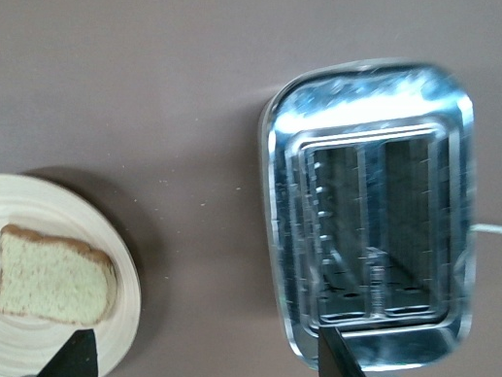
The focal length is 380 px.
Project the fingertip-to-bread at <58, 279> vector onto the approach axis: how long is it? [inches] 11.6 inches
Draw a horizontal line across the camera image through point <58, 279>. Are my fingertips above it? no
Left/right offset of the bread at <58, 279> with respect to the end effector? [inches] left 7.9 inches
